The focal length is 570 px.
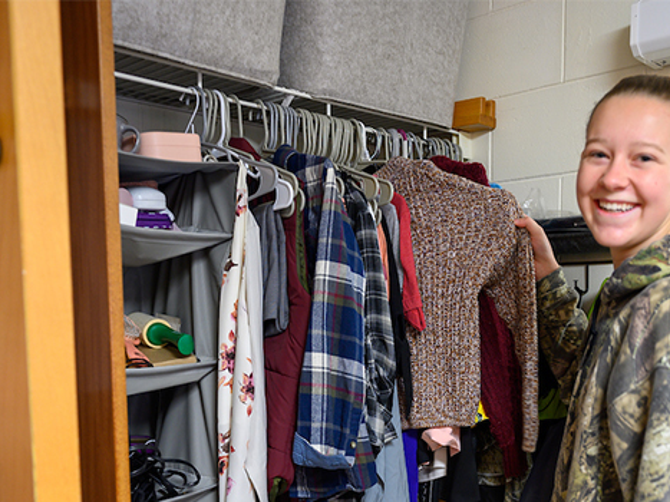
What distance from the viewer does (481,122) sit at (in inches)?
82.2

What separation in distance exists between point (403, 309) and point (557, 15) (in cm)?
125

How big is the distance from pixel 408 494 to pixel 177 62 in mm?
1229

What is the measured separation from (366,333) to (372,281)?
0.42 ft

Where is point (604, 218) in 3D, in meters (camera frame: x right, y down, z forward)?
(0.43, -0.05, 0.85)

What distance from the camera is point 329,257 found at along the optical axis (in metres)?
1.29

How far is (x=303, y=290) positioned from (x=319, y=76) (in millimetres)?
716

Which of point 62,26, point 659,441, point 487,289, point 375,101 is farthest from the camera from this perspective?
point 375,101

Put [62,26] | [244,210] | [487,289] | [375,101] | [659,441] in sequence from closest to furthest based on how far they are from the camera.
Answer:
[659,441] → [62,26] → [244,210] → [487,289] → [375,101]

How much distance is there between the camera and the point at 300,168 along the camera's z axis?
143cm

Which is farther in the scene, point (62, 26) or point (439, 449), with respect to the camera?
point (439, 449)

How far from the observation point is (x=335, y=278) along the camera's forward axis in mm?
1284

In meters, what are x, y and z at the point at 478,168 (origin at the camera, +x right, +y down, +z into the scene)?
(0.42, -0.24, 1.61)

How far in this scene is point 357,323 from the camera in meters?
1.28

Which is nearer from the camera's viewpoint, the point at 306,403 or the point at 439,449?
the point at 306,403

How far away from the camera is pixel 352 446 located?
1.26 meters

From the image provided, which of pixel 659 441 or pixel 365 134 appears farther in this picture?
pixel 365 134

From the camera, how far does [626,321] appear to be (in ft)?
2.42

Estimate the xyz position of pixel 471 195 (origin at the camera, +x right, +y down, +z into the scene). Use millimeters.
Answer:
(369, -149, 1500)

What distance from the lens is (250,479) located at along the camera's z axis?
123cm

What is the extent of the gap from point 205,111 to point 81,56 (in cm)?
72

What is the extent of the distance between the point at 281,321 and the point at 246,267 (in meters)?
0.15

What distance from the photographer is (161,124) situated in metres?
1.74
